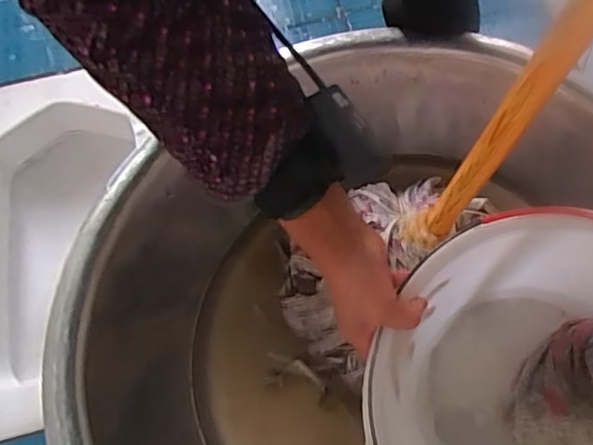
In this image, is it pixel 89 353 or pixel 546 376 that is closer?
pixel 546 376

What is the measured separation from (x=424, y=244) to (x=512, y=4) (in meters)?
0.451

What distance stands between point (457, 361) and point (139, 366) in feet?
1.059

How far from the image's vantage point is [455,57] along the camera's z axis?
66.0cm

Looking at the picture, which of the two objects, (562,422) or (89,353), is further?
(89,353)

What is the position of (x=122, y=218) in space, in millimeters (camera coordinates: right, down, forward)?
(-166, -2, 644)

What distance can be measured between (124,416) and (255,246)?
23.7cm

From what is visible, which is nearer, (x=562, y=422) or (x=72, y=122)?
(x=562, y=422)

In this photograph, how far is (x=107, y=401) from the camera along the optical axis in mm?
583

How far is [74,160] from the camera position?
0.937m

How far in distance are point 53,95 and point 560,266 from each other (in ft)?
2.484

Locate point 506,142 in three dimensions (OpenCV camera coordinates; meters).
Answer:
(0.161, -0.061, 0.420)

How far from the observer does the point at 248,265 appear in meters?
0.720

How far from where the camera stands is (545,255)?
0.480 meters

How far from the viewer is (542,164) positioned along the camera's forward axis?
0.808 m

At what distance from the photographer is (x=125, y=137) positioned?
37.11 inches

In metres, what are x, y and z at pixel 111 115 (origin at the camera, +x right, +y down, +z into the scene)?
(-0.252, -0.151, 0.933)

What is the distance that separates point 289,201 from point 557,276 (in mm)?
282

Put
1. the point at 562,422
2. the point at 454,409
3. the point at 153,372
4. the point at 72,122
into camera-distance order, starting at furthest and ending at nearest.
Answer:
the point at 72,122 → the point at 153,372 → the point at 454,409 → the point at 562,422

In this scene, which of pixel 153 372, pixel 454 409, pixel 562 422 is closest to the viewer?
pixel 562 422

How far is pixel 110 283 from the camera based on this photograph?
62.5 cm

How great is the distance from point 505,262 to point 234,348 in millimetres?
335

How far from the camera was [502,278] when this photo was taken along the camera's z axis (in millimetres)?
537
